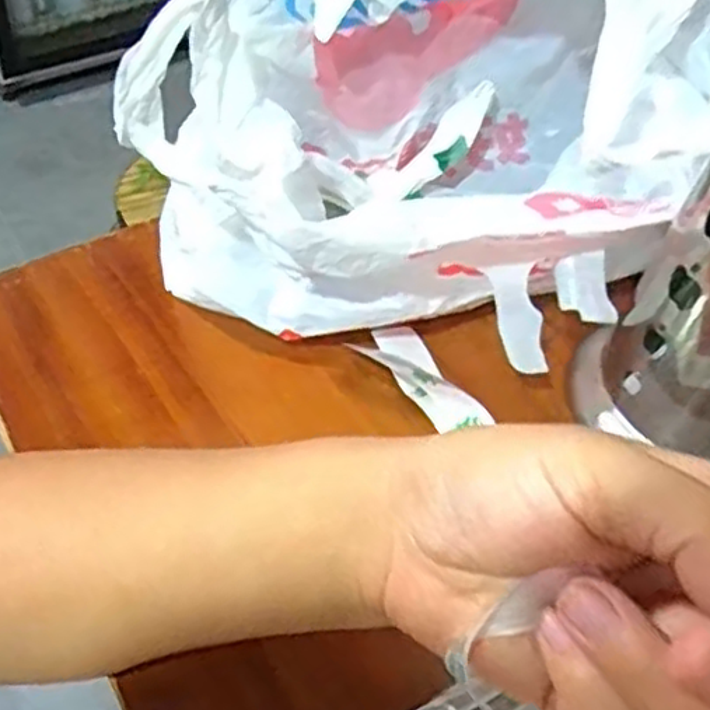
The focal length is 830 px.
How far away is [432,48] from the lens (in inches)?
17.90

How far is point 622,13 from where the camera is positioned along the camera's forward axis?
37.2cm

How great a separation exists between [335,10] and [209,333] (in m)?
0.163

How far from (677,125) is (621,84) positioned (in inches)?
2.57

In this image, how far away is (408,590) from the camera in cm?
23.8

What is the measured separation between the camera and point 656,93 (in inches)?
16.50

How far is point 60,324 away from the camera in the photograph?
1.367 ft

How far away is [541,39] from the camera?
480mm

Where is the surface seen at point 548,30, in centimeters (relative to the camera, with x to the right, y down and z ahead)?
(9.8, -17.1, 47.7)

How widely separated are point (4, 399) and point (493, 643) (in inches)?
10.29

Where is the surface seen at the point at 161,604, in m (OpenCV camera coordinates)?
(-0.065, 0.084, 0.264)

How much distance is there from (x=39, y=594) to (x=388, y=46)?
12.33 inches

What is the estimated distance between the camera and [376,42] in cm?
42.5

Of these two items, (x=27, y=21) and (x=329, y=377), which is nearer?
(x=329, y=377)

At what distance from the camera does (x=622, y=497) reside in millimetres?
204

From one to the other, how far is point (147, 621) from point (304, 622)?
0.054 metres

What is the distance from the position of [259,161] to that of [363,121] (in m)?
0.096

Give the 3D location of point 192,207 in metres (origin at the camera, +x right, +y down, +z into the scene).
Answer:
(-0.084, -0.073, 0.415)

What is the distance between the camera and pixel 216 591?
261mm
